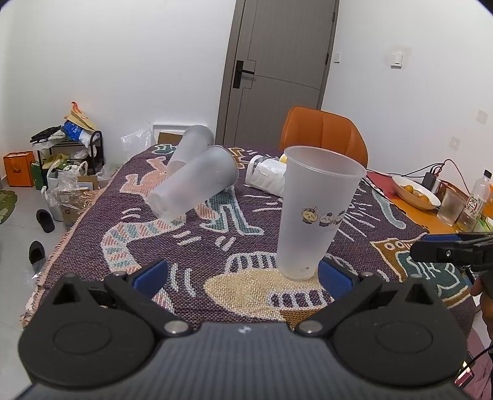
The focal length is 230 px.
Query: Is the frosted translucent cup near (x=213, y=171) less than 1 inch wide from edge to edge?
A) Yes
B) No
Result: B
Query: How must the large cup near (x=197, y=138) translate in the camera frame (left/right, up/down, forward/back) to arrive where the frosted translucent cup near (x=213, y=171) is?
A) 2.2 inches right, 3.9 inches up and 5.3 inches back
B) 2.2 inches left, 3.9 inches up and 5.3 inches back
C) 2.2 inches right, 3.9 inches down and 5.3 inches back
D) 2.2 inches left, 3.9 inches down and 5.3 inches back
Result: C
